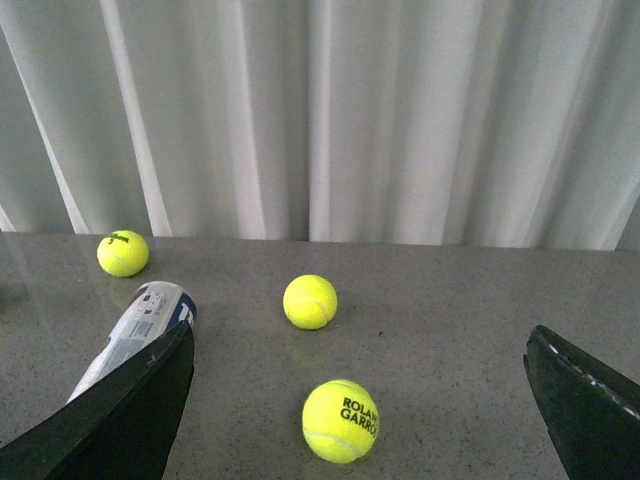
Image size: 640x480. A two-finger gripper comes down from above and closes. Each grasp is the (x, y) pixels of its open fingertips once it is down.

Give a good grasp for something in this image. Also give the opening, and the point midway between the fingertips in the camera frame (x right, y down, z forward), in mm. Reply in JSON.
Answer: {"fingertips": [[275, 305], [345, 302]], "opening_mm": 89, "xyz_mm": [-12, 74, 499]}

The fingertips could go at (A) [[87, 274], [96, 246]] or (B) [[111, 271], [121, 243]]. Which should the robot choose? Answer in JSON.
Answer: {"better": "B", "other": "slips"}

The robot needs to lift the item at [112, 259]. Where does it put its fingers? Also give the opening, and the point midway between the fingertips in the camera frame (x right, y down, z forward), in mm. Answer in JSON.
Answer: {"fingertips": [[94, 255], [153, 246]], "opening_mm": 83, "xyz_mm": [-297, 9, 601]}

